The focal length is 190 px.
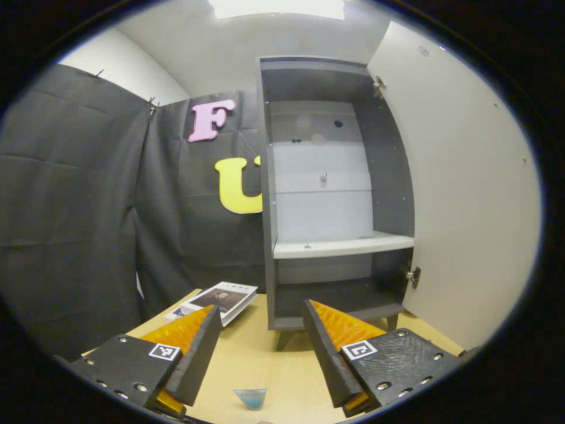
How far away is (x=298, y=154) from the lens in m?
0.704

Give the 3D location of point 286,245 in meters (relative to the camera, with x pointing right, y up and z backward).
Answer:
(0.011, -0.098, -0.471)

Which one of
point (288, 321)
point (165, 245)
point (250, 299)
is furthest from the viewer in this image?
point (165, 245)

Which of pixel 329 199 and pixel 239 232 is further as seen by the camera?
pixel 239 232

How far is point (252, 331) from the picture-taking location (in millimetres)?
509

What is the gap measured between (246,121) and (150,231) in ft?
2.937

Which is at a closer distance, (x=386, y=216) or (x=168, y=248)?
(x=386, y=216)

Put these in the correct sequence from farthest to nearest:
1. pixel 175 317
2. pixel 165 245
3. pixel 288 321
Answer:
pixel 165 245 → pixel 175 317 → pixel 288 321

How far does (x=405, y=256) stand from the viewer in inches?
17.19

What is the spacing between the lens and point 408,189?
432 millimetres

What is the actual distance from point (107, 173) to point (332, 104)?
3.786 feet

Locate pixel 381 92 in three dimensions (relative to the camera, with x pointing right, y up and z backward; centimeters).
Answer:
(33.0, 42.5, -42.1)

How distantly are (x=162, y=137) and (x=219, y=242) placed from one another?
81.3cm

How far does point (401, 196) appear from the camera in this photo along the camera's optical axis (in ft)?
1.565

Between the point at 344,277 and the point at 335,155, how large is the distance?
53.9 centimetres

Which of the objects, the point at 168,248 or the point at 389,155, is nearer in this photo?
the point at 389,155

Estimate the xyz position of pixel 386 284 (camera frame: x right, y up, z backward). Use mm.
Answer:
(363, -272, -529)

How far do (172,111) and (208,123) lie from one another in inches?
12.76

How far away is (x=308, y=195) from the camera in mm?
705

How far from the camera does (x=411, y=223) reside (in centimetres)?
42.6

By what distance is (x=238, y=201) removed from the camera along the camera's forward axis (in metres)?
0.861

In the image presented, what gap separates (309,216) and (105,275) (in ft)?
3.262

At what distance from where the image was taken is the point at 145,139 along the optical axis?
2.825ft
